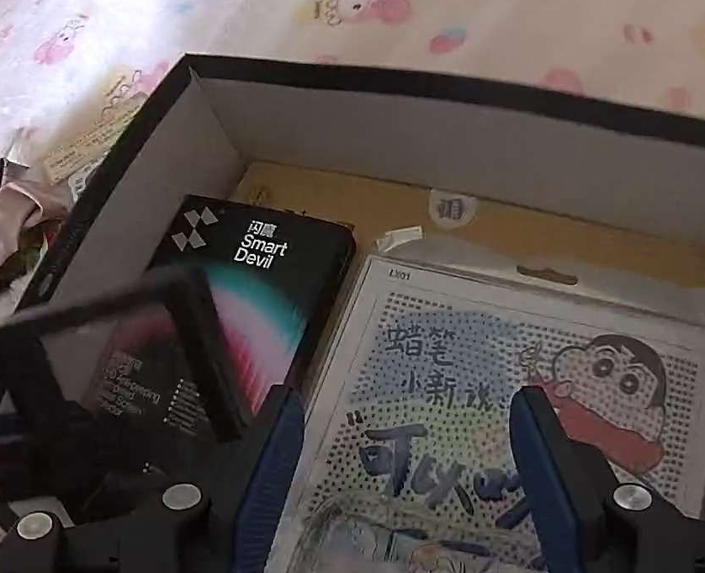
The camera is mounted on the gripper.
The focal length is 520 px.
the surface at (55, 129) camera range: 41.5 centimeters
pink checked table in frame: no
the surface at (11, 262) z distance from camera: 31.2 centimeters
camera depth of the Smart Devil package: 24.6 centimeters
